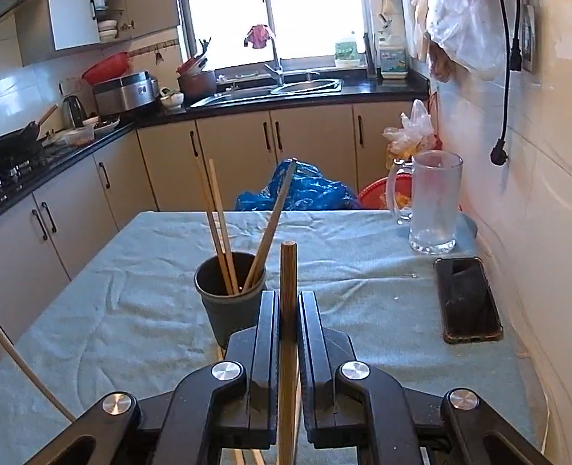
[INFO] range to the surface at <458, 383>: 0.326 m
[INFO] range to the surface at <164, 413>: 0.068 m
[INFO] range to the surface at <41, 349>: 0.415 m
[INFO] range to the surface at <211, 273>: 0.411 m
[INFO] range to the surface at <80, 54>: 1.718 m
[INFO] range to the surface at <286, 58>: 1.909 m
